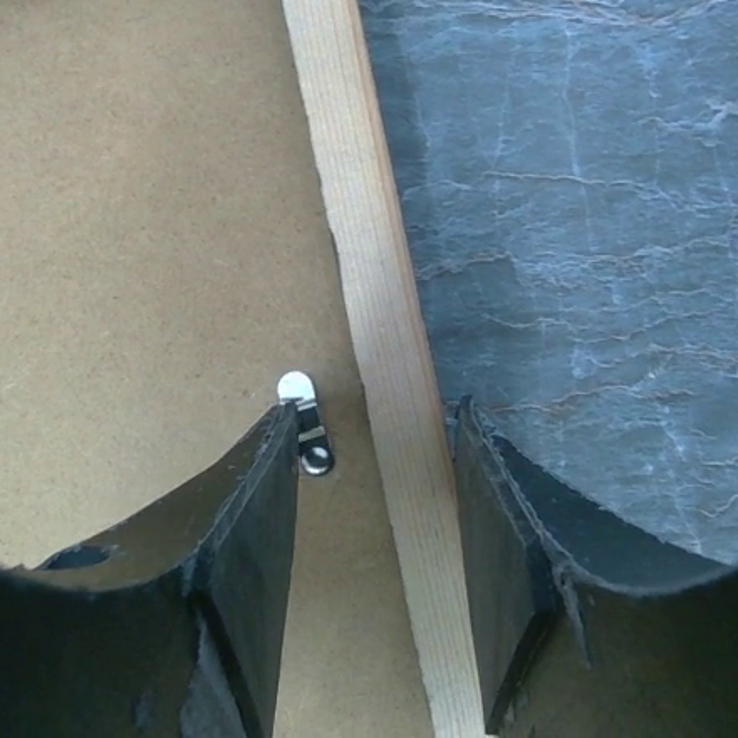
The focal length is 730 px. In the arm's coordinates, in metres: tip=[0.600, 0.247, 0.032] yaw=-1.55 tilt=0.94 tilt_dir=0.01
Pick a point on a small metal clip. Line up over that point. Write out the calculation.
Small metal clip: at (297, 389)
Spot straight below the gripper: (377, 419)
Offset right in the image ≈ -0.018 m
Offset up in the image ≈ 0.005 m
Image right, in the arm's axes = (cos(yaw), sin(yaw)) = (cos(-1.55), sin(-1.55)) = (0.021, -1.000)
Image up, in the arm's axes = (-sin(yaw), cos(yaw)) = (1.000, 0.021)
Move = offset right * image right + offset up * image up = -0.018 * (0.021, -1.000) + 0.005 * (1.000, 0.021) = (0.005, 0.018) m
Goal = tip + move = (0.600, 0.247) + (0.005, 0.018) = (0.605, 0.265) m
Distance to move = sqrt(0.005^2 + 0.018^2) = 0.019 m
Lined up to begin with (within 0.02 m)? 0.019 < 0.02, so yes
